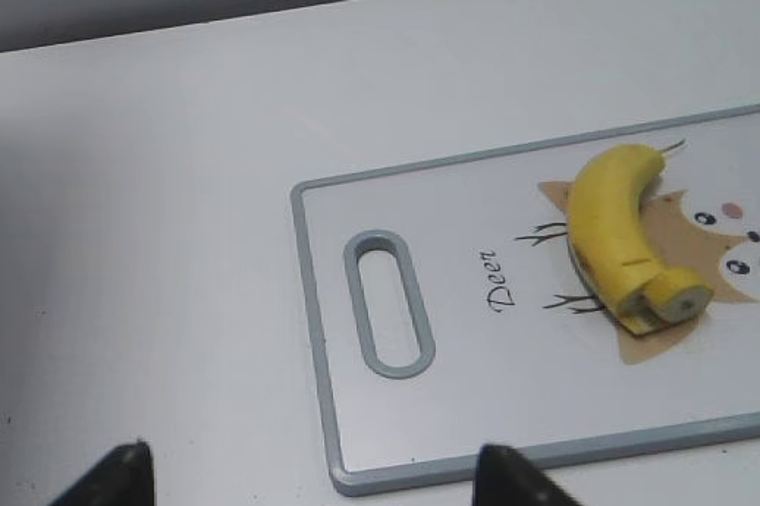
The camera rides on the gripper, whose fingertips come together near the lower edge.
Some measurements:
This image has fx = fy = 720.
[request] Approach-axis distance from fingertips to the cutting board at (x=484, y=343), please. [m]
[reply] About 0.257m
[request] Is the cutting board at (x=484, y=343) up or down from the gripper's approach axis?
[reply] Down
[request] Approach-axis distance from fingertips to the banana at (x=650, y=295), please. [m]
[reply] About 0.248m
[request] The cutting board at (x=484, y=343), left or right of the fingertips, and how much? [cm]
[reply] Right 9.7cm
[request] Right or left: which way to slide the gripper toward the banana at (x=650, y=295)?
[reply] Right
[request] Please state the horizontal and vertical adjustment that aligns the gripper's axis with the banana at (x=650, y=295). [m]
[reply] Right 0.176m; down 0.051m
